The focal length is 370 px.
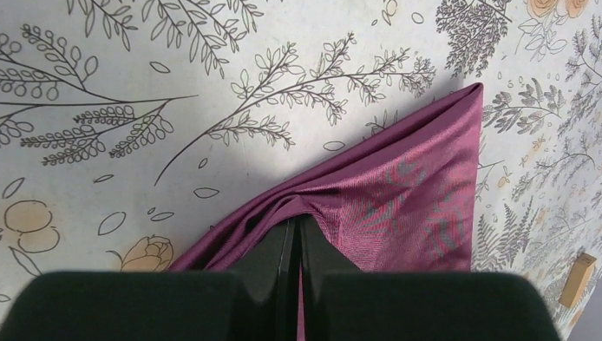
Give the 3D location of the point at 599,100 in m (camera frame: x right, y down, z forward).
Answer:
(0.247, -0.058, 0.303)

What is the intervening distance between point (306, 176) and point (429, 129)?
0.065m

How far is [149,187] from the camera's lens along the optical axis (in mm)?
118

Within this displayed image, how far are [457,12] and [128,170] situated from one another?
15.1 centimetres

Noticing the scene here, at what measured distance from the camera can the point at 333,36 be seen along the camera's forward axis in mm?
134

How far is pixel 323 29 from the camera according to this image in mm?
131

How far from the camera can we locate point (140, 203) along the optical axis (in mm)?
118

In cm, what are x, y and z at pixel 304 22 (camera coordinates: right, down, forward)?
(0.1, -5.0, 12.5)

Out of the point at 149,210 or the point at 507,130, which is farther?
the point at 507,130

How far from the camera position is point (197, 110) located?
0.382ft

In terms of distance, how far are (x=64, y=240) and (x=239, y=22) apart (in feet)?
0.274

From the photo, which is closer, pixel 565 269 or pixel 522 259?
pixel 522 259

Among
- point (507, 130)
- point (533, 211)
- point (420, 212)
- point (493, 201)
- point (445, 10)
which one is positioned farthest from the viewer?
point (533, 211)

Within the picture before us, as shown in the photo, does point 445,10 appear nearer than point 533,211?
Yes

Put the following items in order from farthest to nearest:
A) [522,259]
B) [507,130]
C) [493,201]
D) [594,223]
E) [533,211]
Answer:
[594,223] → [522,259] → [533,211] → [493,201] → [507,130]

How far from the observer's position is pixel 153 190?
11.9 centimetres

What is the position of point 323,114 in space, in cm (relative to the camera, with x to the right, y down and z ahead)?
(0.9, -2.2, 14.5)

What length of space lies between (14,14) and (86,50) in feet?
0.051

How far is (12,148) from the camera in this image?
0.307 ft

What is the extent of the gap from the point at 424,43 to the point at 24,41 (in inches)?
5.62

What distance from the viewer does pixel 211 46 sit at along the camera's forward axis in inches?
4.39

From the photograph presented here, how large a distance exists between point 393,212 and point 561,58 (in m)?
0.165

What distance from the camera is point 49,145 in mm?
98
